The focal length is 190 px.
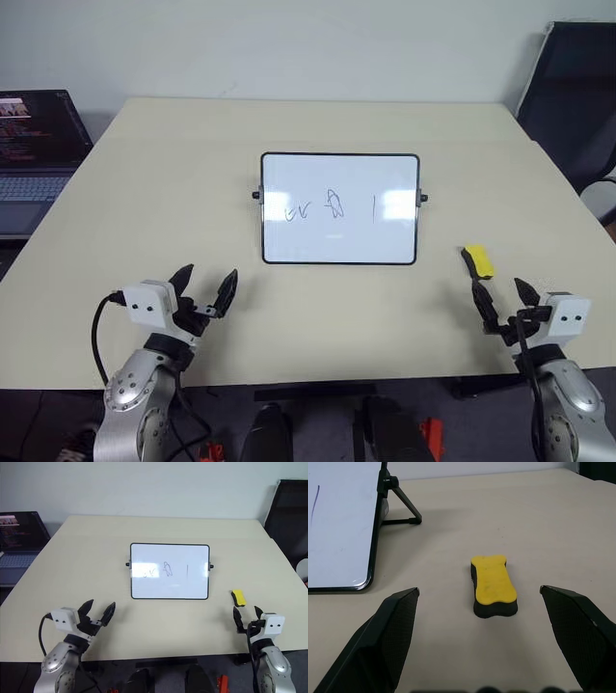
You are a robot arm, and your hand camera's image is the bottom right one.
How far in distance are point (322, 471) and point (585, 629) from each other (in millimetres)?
286

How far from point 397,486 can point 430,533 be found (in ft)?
0.268

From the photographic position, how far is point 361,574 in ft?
0.593

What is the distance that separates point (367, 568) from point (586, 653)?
7.07 inches

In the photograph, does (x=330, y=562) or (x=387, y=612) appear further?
(x=330, y=562)

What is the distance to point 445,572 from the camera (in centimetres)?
21.2

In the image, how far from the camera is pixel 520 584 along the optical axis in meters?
0.188

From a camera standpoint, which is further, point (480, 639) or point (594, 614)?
point (480, 639)

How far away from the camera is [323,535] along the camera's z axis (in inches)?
7.67

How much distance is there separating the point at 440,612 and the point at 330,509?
16.3 cm

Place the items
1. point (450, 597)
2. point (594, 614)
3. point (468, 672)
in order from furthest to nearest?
point (450, 597) → point (468, 672) → point (594, 614)

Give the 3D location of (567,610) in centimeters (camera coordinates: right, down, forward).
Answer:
(4.5, 1.4, 7.8)

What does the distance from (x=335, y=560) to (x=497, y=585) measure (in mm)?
159

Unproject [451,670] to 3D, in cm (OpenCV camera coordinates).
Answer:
(-0.5, 6.1, 12.4)

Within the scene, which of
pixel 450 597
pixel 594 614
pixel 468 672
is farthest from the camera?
pixel 450 597

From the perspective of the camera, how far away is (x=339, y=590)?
0.592 feet

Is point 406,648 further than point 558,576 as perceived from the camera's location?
No

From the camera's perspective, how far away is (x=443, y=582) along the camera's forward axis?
199mm

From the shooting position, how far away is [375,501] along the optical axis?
0.658 feet

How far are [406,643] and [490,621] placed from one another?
0.292 feet

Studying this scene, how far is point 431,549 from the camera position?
249 mm

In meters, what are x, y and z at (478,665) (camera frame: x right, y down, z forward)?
(0.013, 0.060, 0.127)

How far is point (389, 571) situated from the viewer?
0.712 ft
